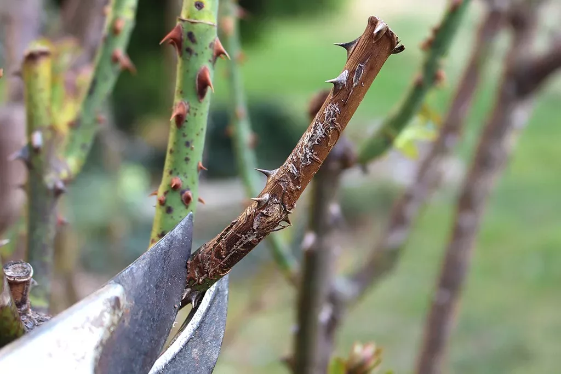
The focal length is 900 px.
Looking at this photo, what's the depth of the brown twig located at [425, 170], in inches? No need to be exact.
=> 20
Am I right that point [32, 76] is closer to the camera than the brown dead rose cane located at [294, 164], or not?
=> nope
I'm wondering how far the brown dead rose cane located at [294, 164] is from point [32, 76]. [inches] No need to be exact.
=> 5
